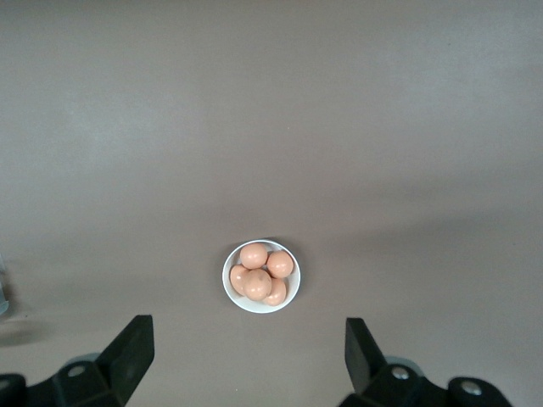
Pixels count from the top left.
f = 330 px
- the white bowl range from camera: 20 inches
